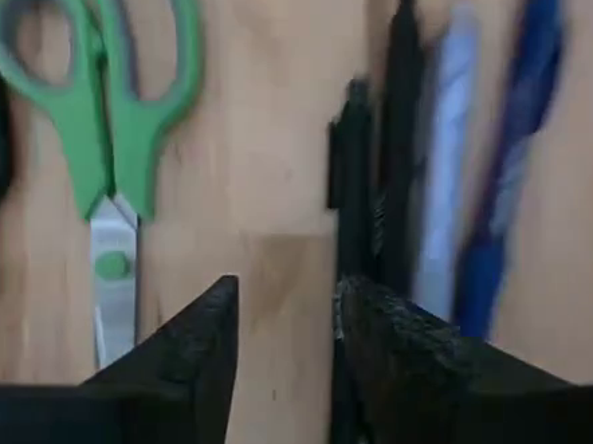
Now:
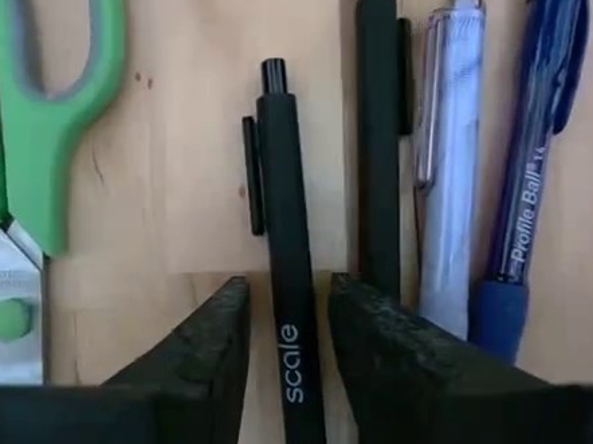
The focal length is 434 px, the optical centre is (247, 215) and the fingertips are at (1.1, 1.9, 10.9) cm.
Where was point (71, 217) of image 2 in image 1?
[159, 192]
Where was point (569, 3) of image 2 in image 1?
[546, 31]
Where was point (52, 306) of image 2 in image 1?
[144, 256]
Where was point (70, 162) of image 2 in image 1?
[159, 151]
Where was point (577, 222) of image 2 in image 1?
[554, 202]
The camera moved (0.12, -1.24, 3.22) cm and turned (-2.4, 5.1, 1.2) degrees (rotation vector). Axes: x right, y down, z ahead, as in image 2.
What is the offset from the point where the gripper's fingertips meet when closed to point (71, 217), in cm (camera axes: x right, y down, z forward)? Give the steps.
In image 1: (159, 192)
Lens distortion: small
With the camera's turn undone = (159, 192) rotated by (2.4, -5.1, -1.2) degrees = (117, 175)
Shift in x = 117 - 71 = 46 px
Pixels from centre = 117 - 247 = -130 px
Depth = (focal length × move right - pixels from centre × move ahead) / shift = (434 × 0.12 - (-130) × 3.22) / 46 = (52.08 - (-418.6)) / 46 = 470.68 / 46 = 10.2 cm
Right of the camera = (x - centre x) × depth / focal length = (71 - 247) × 10.2 / 434 = -4.1 cm
Down from the camera = (y - centre y) × depth / focal length = (217 - 215) × 10.2 / 434 = 0.0 cm
From the fingertips = (right, down, depth) - fingertips = (-4.1, 0.0, 10.2) - (1.1, 1.9, 10.9) = (-5.2, -1.9, -0.7) cm
Between the fingers? no
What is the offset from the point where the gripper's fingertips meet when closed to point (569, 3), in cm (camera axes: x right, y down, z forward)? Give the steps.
In image 1: (546, 31)
Lens distortion: small
With the camera's turn undone = (546, 31) rotated by (2.4, -5.1, -1.2) degrees = (493, 14)
Shift in x = 493 - 569 = -76 px
Pixels from centre = 493 - 247 = 246 px
Depth = (focal length × move right - pixels from centre × move ahead) / shift = (434 × 0.12 - 246 × 3.22) / (-76) = (52.08 - 792.12) / (-76) = -740.04 / (-76) = 9.7 cm
Right of the camera = (x - centre x) × depth / focal length = (569 - 247) × 9.7 / 434 = 7.2 cm
Down from the camera = (y - centre y) × depth / focal length = (3 - 215) × 9.7 / 434 = -4.7 cm
From the fingertips = (right, down, depth) - fingertips = (7.2, -4.7, 9.7) - (1.1, 1.9, 10.9) = (6.1, -6.6, -1.2) cm
Between the fingers? no
